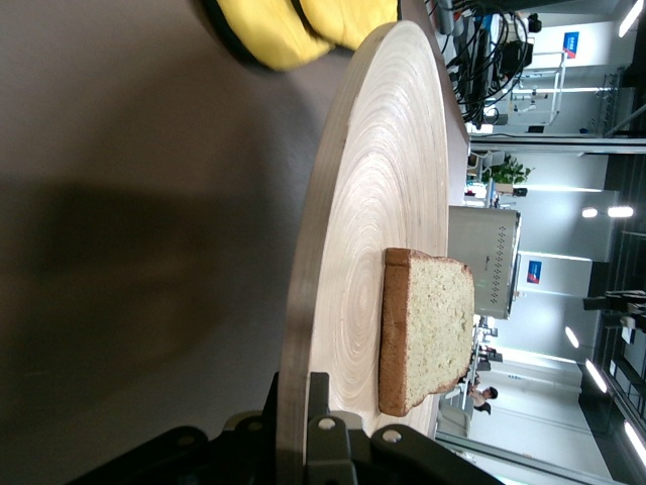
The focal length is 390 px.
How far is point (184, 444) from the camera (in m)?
0.108
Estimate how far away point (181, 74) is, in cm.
16.8
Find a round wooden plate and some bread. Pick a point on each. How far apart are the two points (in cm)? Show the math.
Round wooden plate: pixel (378, 196), depth ≈ 22.0 cm
Bread: pixel (427, 305), depth ≈ 26.4 cm
Offset across the image ≈ 7.8 cm
Depth offset = 26.4 − 22.0 = 4.4 cm
Distance = √(offset across the image² + depth offset²) = √(7.8² + 4.4²) = 9.0 cm
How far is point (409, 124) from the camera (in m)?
0.238
